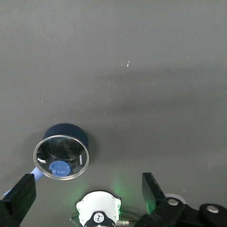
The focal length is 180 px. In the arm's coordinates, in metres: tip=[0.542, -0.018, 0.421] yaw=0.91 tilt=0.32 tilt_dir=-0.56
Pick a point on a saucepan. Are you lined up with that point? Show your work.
Saucepan: pixel (63, 153)
Where the gripper would land: (92, 80)
Gap right in the picture ≈ -0.101 m
Gap up in the picture ≈ -0.224 m
Picture right, in the arm's axes = (cos(yaw), sin(yaw)) = (cos(0.91), sin(0.91)) = (0.614, 0.790)
Picture up, in the arm's axes = (-sin(yaw), cos(yaw)) = (-0.790, 0.614)
Move = gap right × picture right + gap up × picture up = -0.101 × (0.614, 0.790) + (-0.224) × (-0.790, 0.614) = (0.115, -0.217) m
New position = tip + move = (0.542, -0.018) + (0.115, -0.217) = (0.657, -0.235) m
Length of the move = √(0.115² + (-0.217)²) = 0.246 m
Lined up (within 0.02 m)? 0.246 ≥ 0.02, so no
